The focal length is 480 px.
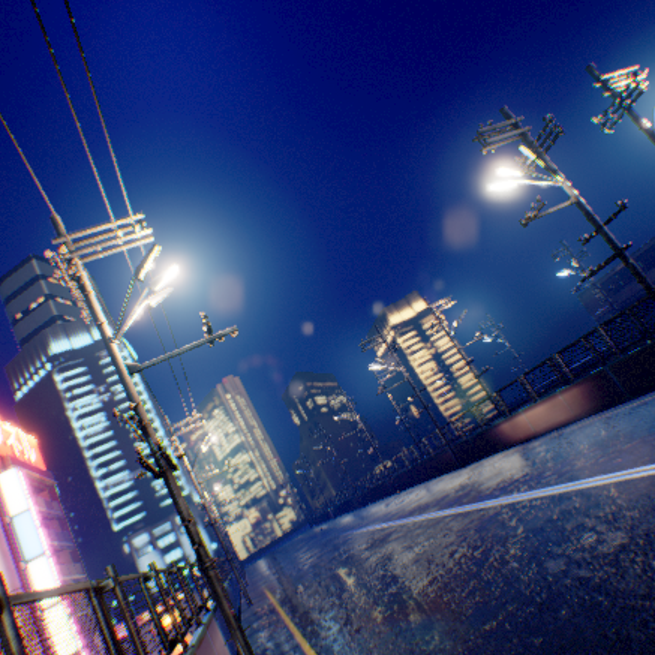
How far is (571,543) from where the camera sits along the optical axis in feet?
20.9

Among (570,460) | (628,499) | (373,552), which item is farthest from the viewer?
(373,552)

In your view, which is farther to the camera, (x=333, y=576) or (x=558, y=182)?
(x=333, y=576)

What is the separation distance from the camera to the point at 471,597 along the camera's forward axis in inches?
259

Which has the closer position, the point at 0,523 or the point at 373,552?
the point at 373,552

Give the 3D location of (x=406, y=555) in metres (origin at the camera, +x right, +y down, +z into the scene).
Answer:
(2.06, 5.86, 12.03)

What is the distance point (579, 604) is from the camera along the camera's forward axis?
466 cm

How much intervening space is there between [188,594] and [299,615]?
481 centimetres

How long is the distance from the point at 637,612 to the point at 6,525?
4064 cm

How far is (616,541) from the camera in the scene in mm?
5582

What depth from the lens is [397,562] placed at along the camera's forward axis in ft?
38.6

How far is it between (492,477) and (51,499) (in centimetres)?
4438

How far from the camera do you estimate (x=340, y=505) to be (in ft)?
198

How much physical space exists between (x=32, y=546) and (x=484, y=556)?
37.1 meters

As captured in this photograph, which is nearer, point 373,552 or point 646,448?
point 646,448

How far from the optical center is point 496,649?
475 centimetres

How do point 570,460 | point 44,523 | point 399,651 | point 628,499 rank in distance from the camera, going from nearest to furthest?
1. point 399,651
2. point 628,499
3. point 570,460
4. point 44,523

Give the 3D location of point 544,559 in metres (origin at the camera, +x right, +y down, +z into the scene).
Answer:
(2.99, 3.19, 6.35)

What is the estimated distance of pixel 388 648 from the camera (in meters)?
6.52

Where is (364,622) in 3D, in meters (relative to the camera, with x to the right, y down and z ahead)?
(0.69, 5.29, 8.38)

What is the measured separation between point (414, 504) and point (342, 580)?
9868 mm

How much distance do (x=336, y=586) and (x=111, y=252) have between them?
10.7 m

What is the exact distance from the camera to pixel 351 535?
25.8 meters
